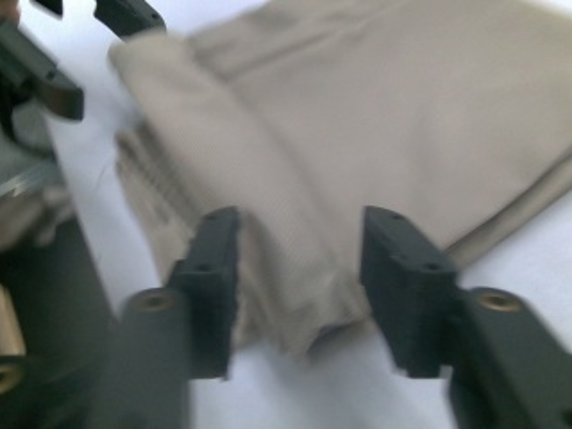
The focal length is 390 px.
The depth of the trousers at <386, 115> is 7.4 inches.
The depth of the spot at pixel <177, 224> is 6.9 inches.
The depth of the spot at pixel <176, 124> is 6.3 inches.
